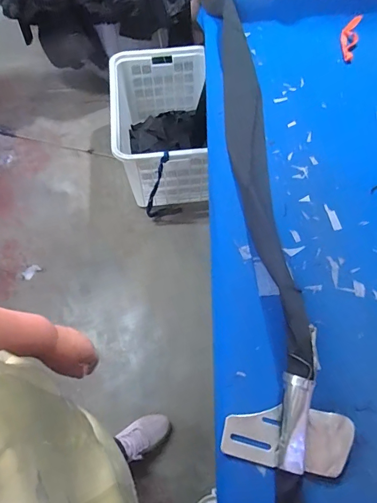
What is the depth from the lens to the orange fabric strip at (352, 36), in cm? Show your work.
Edges: (356, 15), (347, 63)
Real span parallel to the image plane ≈ 13.1 cm
Apparent span = sqrt((356 - 347)^2 + (63 - 15)^2) = 49 px
Focal length ≈ 370 px
Depth = focal length * real span / apparent span = 370 * 13.1 / 49 = 98.9 cm
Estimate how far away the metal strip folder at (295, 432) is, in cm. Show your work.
Edges: (226, 417), (349, 455)
Real span parallel to the image plane ≈ 17.1 cm
Apparent span = sqrt((349 - 226)^2 + (455 - 417)^2) = 129 px
Depth = focal length * real span / apparent span = 370 * 17.1 / 129 = 49.0 cm
